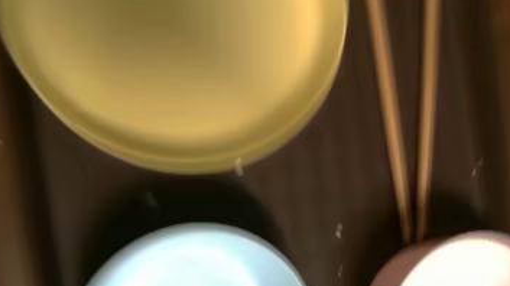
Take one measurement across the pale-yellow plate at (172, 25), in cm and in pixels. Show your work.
Actual size ≈ 17.8 cm
Edge pixels: (9, 49), (341, 49)
Size in the image = 341 − 9 = 332 px
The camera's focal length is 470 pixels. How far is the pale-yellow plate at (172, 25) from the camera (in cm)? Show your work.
Distance = focal length × actual size ÷ size in the image = 470 × 17.8 ÷ 332 = 25.2 cm
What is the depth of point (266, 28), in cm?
27.9
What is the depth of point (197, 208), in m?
0.270
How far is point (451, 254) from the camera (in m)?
0.278
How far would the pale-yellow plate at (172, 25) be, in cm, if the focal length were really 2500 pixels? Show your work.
Distance = focal length × actual size ÷ size in the image = 2500 × 17.8 ÷ 332 = 134.0 cm
